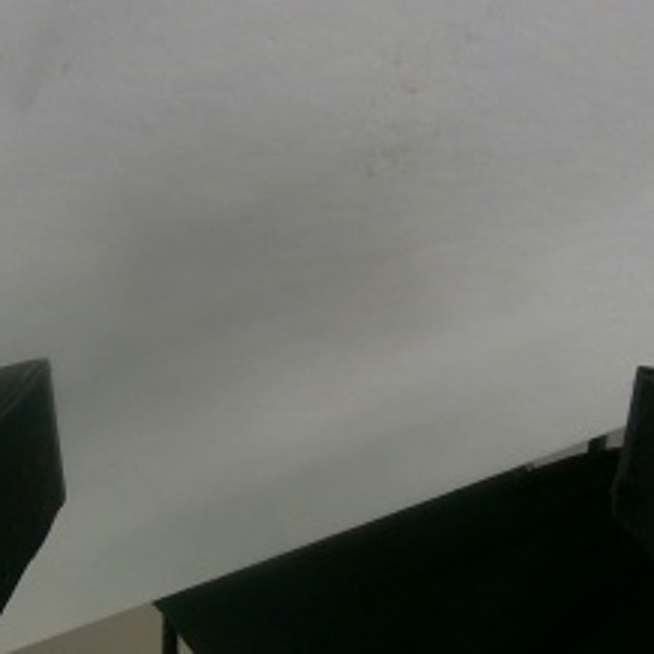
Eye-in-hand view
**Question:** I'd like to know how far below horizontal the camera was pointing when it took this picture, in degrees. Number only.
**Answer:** 68

